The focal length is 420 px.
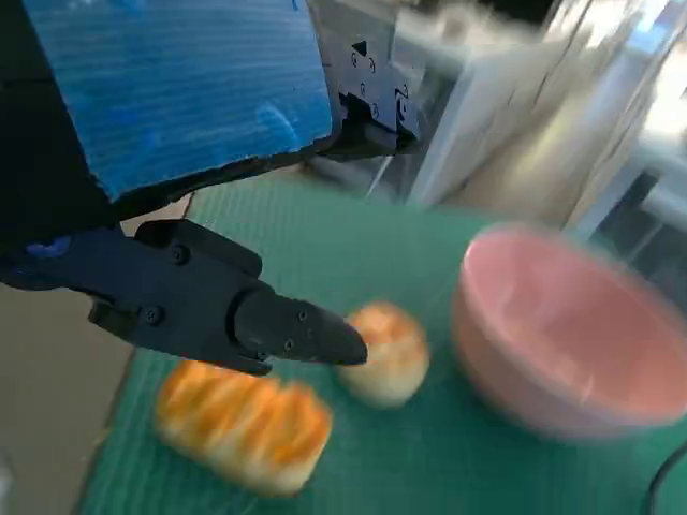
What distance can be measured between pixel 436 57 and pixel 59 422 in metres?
1.168

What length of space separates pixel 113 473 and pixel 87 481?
0.043 ft

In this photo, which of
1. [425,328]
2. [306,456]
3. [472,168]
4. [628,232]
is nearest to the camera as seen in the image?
[306,456]

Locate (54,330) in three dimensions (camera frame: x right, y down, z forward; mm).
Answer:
(-210, 52, 304)

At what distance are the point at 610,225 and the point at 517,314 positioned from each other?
0.883m

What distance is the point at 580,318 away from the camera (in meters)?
0.401

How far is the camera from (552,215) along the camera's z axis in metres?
1.794

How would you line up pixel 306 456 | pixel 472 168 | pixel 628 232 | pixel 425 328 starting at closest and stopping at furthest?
pixel 306 456 < pixel 425 328 < pixel 628 232 < pixel 472 168

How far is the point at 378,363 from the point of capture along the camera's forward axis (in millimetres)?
309

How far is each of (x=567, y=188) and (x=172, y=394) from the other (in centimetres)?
218.0

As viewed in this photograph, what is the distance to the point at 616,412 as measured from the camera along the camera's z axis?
0.255 metres

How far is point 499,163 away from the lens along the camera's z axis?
6.785ft

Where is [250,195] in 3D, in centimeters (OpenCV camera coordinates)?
(-10.7, -7.6, 49.4)

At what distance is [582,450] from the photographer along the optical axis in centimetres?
35.2

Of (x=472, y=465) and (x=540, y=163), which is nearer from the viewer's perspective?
(x=472, y=465)

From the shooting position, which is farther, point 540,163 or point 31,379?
point 540,163

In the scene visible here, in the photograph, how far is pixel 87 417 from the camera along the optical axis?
26.6cm

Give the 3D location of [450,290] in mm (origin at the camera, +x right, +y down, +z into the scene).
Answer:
(119, 33, 464)

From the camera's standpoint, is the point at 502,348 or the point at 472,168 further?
the point at 472,168

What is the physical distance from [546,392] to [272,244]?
0.286m

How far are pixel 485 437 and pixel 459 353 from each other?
0.070 meters

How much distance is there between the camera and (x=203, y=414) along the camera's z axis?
240 mm

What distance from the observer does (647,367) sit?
338 millimetres
